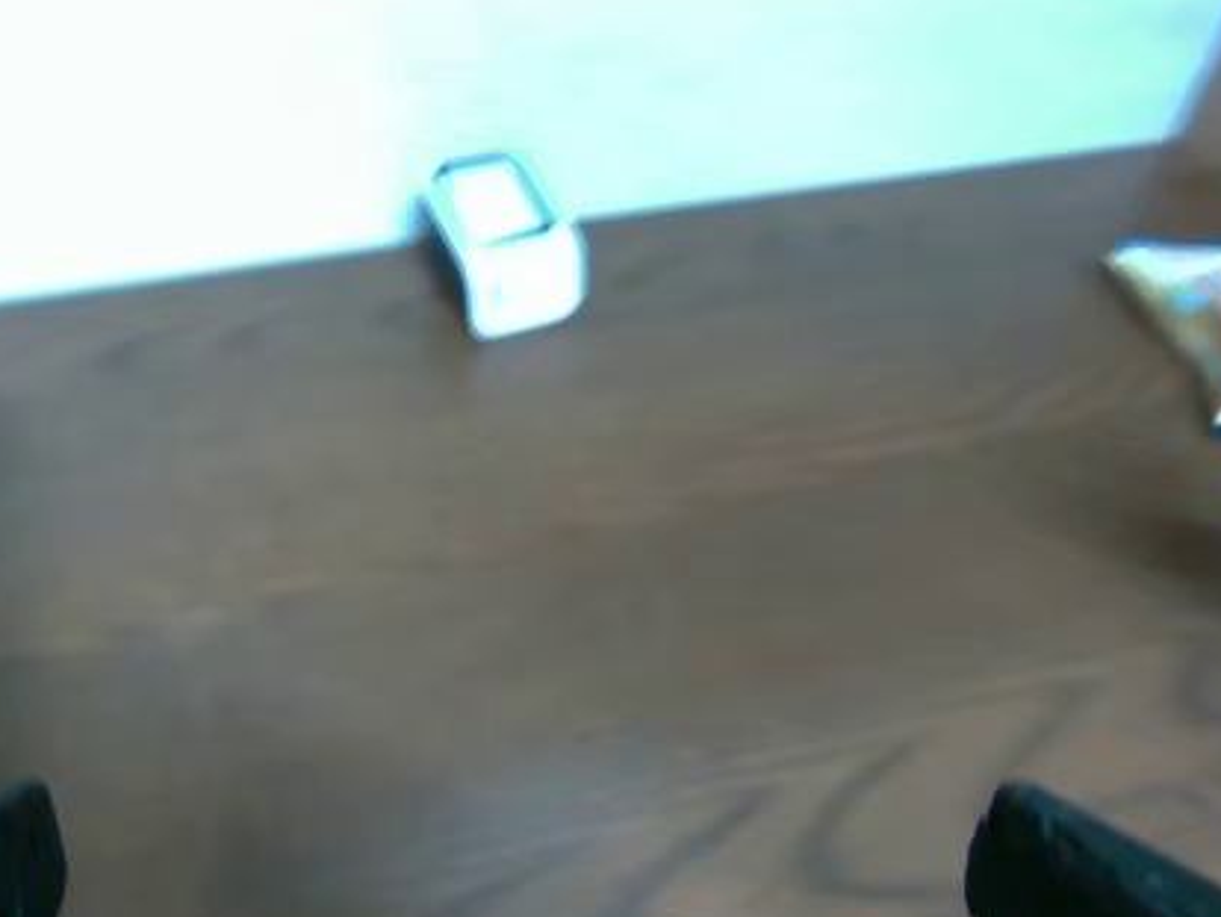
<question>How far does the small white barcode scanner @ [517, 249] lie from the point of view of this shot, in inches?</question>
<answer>Estimated at 26.1 inches.</answer>
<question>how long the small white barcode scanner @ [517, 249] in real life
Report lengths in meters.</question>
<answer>0.130 meters, roughly.</answer>
